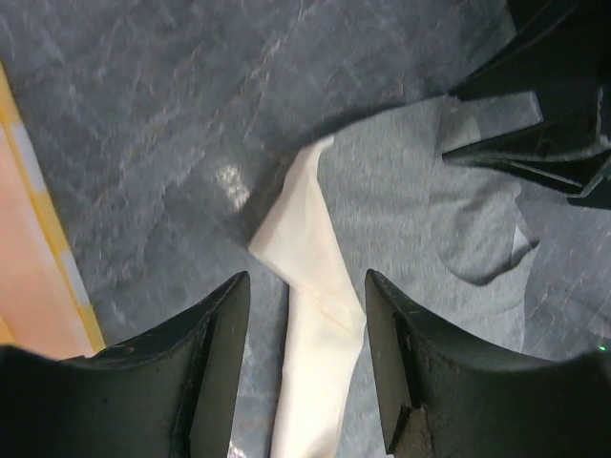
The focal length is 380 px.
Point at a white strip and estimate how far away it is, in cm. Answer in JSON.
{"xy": [20, 134], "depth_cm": 14.2}
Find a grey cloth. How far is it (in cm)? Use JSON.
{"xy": [433, 226], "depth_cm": 26.6}
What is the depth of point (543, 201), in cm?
32.9
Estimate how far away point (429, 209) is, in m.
0.260
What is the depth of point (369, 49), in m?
0.214
